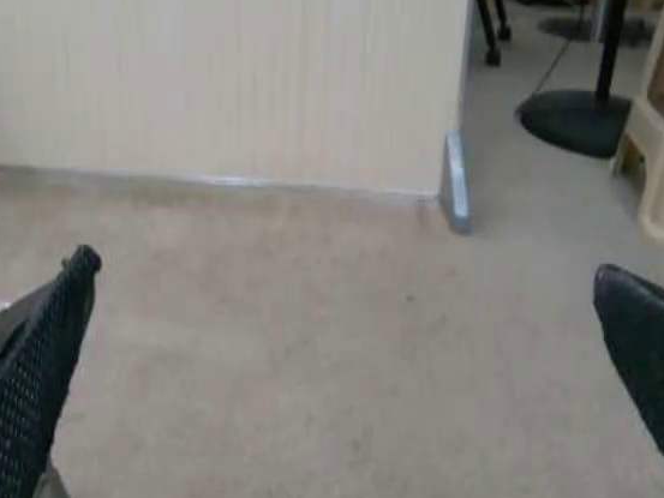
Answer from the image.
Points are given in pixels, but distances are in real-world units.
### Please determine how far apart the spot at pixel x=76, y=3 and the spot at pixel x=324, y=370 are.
About 74.6 centimeters.

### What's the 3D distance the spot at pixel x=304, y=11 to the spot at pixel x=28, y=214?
That's roughly 58.6 centimeters.

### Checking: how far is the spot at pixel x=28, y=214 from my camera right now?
Roughly 106.9 centimeters from the viewpoint.

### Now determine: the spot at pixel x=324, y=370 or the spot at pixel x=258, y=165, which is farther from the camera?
I'd go with the spot at pixel x=258, y=165.

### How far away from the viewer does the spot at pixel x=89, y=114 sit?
I'd say 117.8 centimeters.

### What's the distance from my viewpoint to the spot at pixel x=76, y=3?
It's 110.9 centimeters away.

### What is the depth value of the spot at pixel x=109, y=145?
It's 119.7 centimeters away.

